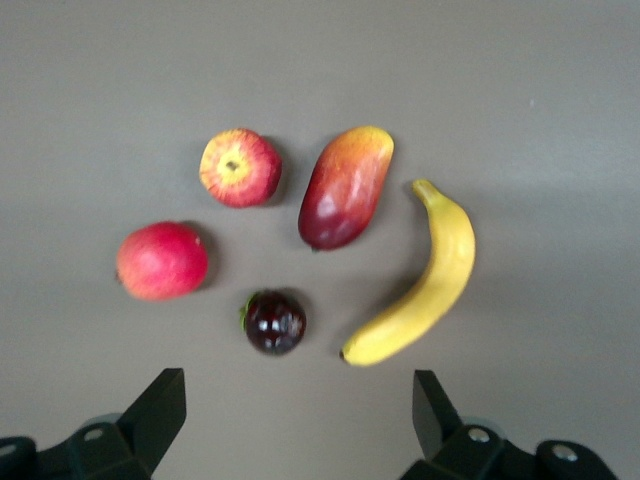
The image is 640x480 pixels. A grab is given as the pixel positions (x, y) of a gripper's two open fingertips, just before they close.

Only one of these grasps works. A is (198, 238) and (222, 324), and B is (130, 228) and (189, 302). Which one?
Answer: B

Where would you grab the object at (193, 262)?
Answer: [[146, 216], [183, 304]]

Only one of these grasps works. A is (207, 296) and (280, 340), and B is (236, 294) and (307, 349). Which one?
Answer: B

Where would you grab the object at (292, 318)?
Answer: [[238, 295], [312, 340]]

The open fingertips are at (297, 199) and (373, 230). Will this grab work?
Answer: Yes

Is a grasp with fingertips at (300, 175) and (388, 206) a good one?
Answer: Yes

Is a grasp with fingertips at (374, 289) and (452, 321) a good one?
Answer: Yes

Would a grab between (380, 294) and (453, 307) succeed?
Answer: Yes

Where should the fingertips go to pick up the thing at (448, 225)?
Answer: [[399, 277], [457, 301]]

